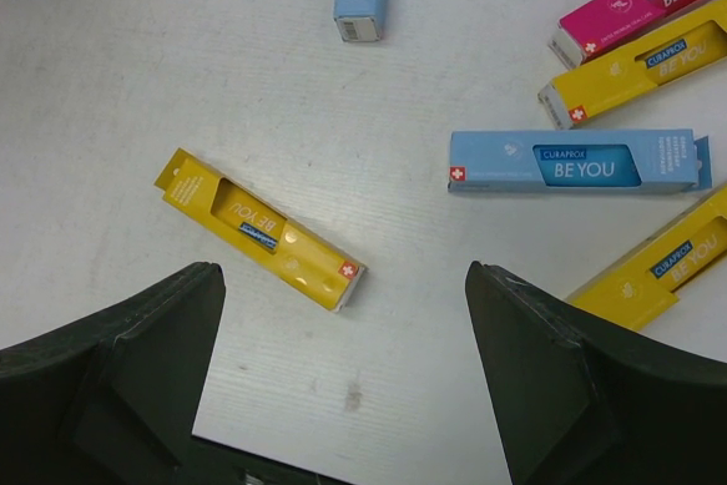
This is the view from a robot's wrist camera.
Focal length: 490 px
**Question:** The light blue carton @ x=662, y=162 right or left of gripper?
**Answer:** right

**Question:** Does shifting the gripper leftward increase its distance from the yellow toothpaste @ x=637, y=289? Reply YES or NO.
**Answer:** YES

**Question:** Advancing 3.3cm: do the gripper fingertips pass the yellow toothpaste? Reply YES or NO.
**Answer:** NO

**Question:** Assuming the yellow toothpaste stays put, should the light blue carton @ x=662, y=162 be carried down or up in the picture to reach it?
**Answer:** down

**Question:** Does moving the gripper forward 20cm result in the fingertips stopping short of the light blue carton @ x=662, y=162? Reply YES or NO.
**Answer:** NO

